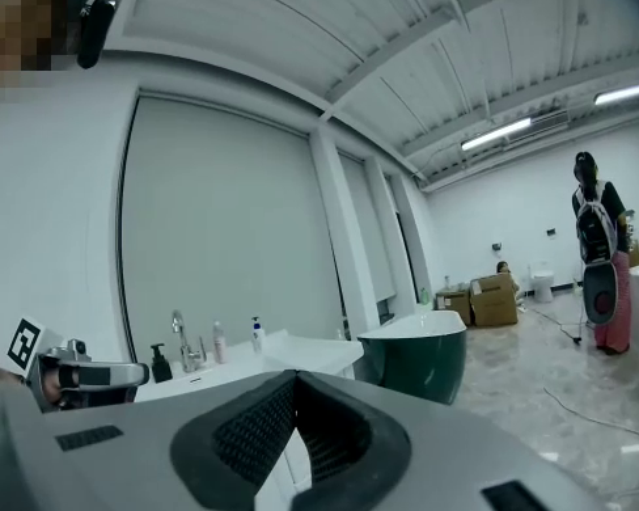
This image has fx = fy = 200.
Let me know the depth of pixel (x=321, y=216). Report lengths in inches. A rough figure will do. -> 70
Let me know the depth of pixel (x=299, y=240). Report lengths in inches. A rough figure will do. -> 60
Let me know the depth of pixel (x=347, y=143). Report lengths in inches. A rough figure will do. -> 88
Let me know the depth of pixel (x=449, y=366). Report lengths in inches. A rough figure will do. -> 38
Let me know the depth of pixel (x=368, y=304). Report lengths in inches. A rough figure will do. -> 64
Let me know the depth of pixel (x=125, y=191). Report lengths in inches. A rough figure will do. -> 29
